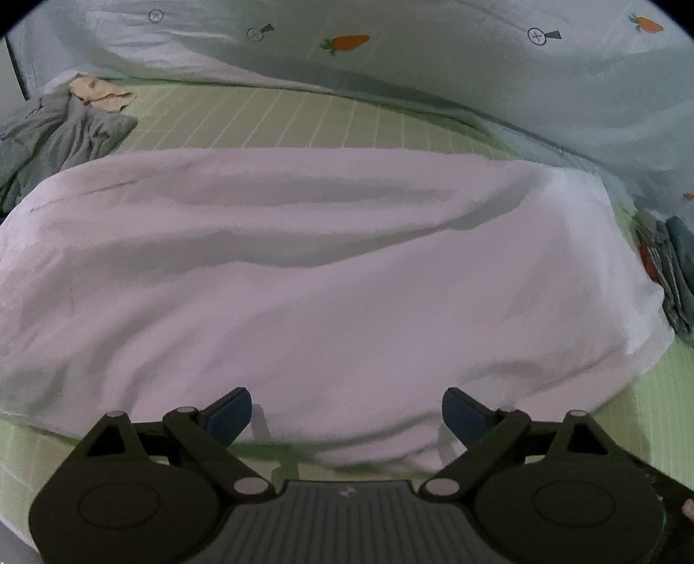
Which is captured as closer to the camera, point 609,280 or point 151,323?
point 151,323

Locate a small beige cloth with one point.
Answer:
(100, 93)

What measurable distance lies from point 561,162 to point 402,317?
1.627 ft

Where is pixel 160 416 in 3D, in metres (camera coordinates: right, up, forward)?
(-0.099, -0.057, 0.147)

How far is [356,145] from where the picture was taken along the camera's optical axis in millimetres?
363

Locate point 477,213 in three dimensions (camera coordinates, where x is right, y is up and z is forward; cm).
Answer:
(14.3, 10.4, 32.3)

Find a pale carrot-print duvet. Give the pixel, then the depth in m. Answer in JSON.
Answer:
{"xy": [391, 57], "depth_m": 0.347}

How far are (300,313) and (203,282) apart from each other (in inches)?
2.74

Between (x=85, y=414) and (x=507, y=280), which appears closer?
(x=85, y=414)

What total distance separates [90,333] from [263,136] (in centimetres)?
30.0

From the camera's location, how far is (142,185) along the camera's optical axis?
0.218 m

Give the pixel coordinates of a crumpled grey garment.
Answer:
(57, 135)

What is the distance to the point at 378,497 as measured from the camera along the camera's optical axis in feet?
0.186

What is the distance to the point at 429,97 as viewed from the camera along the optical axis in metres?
0.407

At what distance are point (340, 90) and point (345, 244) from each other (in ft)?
1.075

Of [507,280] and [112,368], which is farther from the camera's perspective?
[507,280]

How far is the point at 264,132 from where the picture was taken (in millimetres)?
348

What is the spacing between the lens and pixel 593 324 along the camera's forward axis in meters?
0.307

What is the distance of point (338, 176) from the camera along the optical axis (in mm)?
269

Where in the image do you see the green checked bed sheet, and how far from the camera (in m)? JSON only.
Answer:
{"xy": [304, 117], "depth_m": 0.378}

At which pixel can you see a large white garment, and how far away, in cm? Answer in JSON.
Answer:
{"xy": [330, 278], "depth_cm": 23.0}

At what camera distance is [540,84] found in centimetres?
31.9
